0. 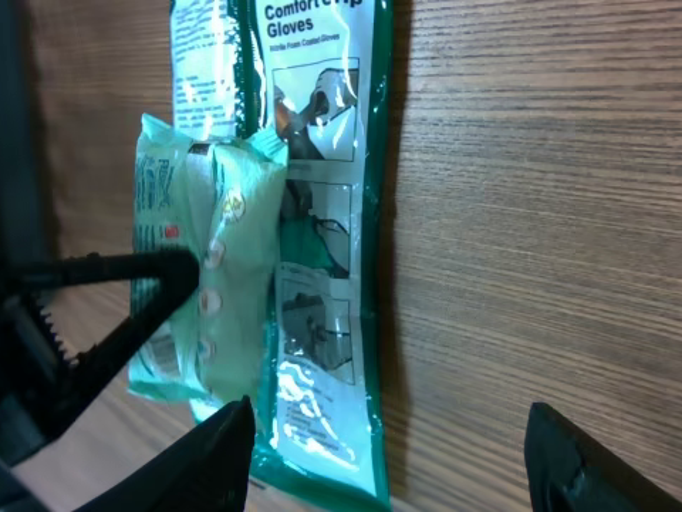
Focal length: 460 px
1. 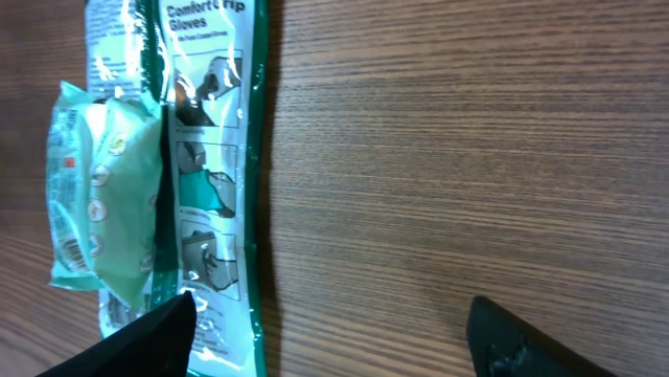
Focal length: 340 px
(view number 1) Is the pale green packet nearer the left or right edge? Left.
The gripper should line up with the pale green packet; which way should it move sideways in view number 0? Left.
